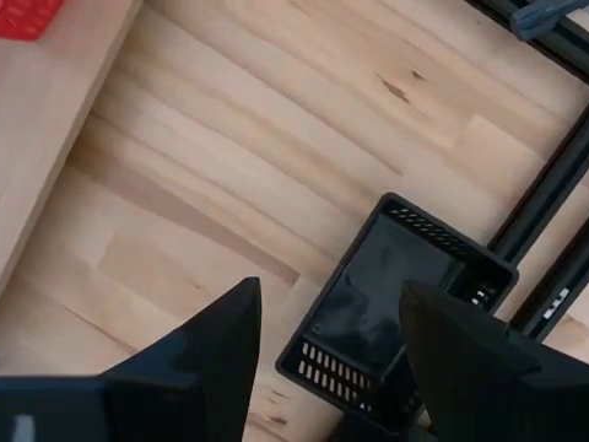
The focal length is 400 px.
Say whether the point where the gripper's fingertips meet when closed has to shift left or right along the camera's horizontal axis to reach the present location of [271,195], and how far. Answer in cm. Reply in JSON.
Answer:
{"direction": "left", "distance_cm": 3.0}

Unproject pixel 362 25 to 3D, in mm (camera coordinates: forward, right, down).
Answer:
(314, 54, -154)

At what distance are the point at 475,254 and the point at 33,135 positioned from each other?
0.332m

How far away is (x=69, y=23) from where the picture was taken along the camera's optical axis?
280mm

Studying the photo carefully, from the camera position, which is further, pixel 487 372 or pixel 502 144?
pixel 502 144

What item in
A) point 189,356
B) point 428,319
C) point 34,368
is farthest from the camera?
point 34,368

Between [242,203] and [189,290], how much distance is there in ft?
0.291

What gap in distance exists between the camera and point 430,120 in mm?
321

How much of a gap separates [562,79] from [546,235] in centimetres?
12.5

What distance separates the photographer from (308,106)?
1.059ft

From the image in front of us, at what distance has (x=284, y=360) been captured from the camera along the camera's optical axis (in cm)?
28.9

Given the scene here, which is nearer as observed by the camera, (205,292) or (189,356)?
(189,356)

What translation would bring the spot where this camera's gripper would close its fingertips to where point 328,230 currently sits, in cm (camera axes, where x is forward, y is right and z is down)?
(22.4, 1.7, -1.2)

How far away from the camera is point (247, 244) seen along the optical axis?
0.337m

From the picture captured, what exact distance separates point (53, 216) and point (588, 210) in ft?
1.461

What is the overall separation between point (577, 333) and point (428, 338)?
0.324m

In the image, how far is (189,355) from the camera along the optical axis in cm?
6.3

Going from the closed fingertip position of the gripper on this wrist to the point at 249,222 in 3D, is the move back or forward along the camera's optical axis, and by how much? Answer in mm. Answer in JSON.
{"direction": "forward", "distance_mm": 226}

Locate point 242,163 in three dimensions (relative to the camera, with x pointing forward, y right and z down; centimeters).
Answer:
(33.0, -4.3, -4.7)

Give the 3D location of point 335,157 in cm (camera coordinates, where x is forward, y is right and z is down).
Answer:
(32.6, 3.4, -5.2)

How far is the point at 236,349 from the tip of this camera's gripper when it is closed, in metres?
0.041

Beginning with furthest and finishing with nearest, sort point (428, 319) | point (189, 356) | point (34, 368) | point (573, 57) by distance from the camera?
point (34, 368), point (573, 57), point (428, 319), point (189, 356)

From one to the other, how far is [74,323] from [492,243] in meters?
0.367

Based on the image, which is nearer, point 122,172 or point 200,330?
point 200,330

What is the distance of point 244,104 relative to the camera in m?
0.324

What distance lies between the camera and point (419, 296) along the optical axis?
92mm

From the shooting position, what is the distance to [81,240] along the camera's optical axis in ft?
1.124
